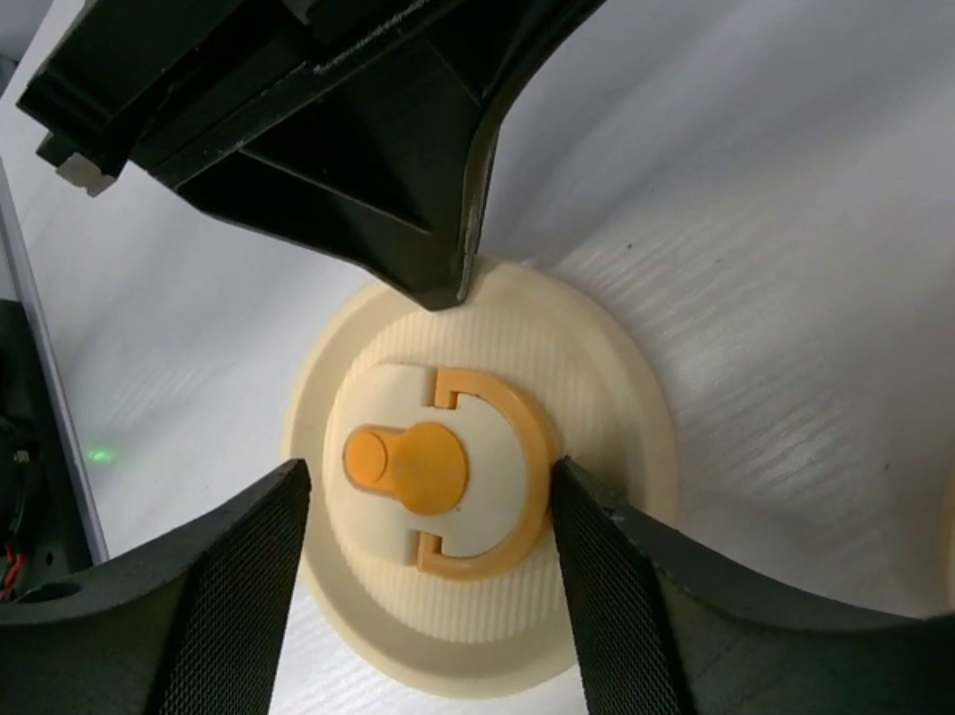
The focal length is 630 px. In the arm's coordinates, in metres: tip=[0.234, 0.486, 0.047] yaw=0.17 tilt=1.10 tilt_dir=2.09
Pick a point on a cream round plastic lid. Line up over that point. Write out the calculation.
Cream round plastic lid: pixel (431, 421)
Spot straight below the gripper: (454, 470)
Error right in the picture ≈ -0.010 m
Error up in the picture ≈ 0.013 m
Picture right, in the arm's axes = (cos(yaw), sin(yaw)) = (cos(0.17), sin(0.17)) = (0.986, 0.169)
Picture up, in the arm's axes = (-sin(yaw), cos(yaw)) = (-0.169, 0.986)
Move = error right · picture right + error up · picture up = -0.010 · (0.986, 0.169) + 0.013 · (-0.169, 0.986) = (-0.012, 0.011) m
Goal = tip + move = (0.234, 0.486) + (-0.012, 0.011) = (0.222, 0.497) m
Distance to move = √((-0.012)² + 0.011²) = 0.016 m
Already lined up (within 0.02 m)? 0.016 < 0.02, so yes
